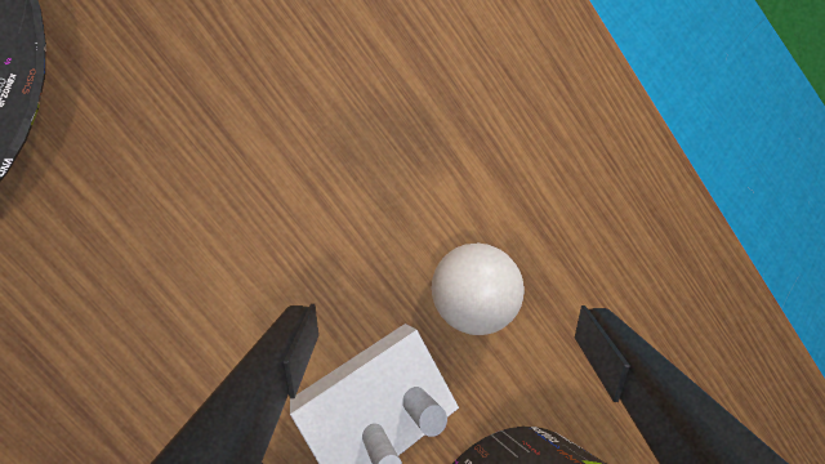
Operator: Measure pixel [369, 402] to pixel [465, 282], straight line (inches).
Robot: 2.6
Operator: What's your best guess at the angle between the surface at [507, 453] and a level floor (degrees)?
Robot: 89
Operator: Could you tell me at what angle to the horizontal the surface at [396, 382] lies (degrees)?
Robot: 0
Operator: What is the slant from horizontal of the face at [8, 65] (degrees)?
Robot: 21
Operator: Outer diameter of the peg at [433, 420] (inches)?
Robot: 0.5
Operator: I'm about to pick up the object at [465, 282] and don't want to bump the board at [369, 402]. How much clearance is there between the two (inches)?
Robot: 0.5
